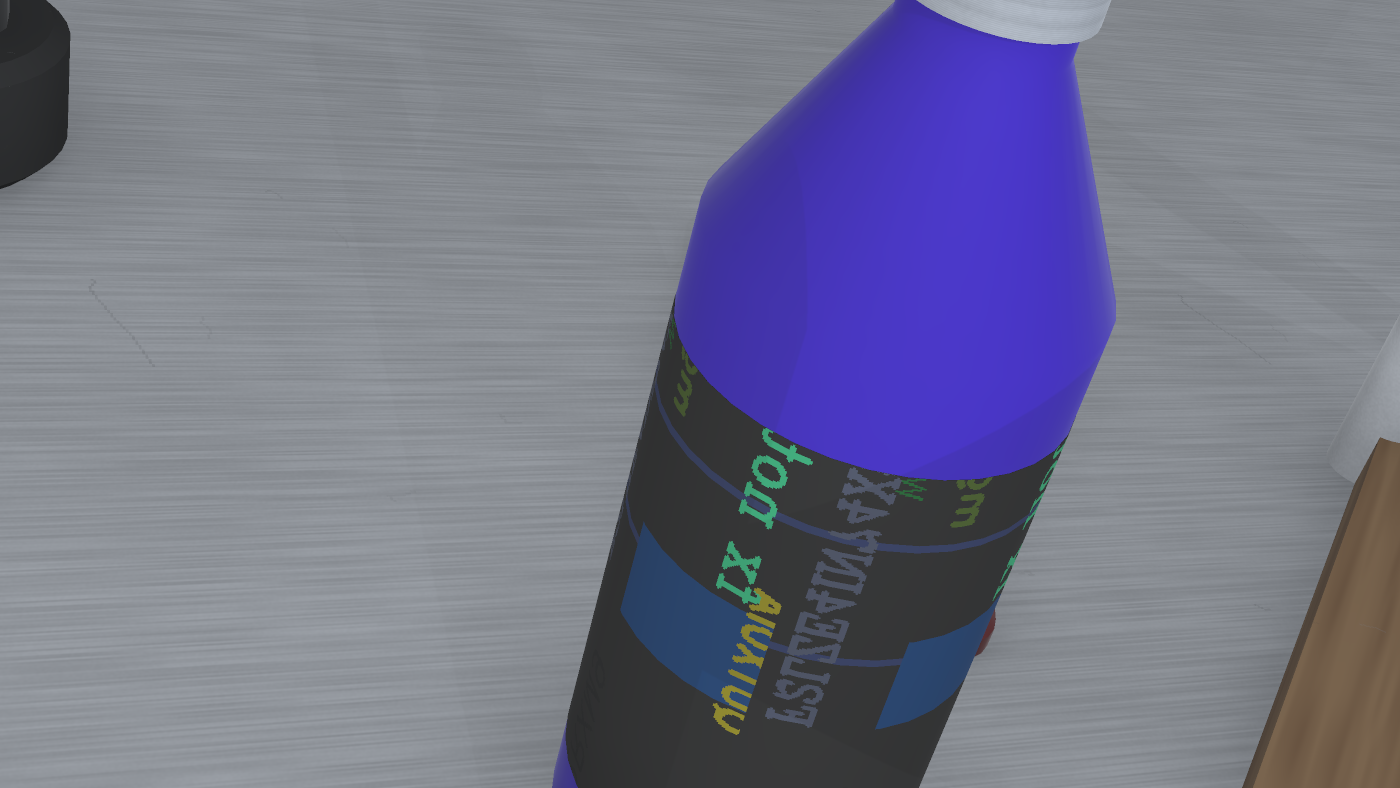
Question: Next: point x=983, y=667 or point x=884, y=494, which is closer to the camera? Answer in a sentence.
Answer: The nearer to the camera, of point x=983, y=667 and point x=884, y=494, is point x=884, y=494.

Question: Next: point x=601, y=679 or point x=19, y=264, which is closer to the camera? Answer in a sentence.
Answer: The nearer to the camera, of point x=601, y=679 and point x=19, y=264, is point x=601, y=679.

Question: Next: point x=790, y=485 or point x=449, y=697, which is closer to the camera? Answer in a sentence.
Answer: The nearer to the camera, of point x=790, y=485 and point x=449, y=697, is point x=790, y=485.

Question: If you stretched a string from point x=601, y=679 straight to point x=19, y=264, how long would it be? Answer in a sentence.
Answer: The distance from point x=601, y=679 to point x=19, y=264 is 20.7 cm.

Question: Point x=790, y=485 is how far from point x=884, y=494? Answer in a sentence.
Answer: The estimated distance from point x=790, y=485 to point x=884, y=494 is 1.4 cm.

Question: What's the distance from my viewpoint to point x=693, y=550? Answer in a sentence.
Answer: Seen from the camera, point x=693, y=550 lies at a depth of 28.2 cm.

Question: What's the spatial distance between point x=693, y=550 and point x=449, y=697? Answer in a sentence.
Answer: The distance of point x=693, y=550 from point x=449, y=697 is about 9.5 cm.

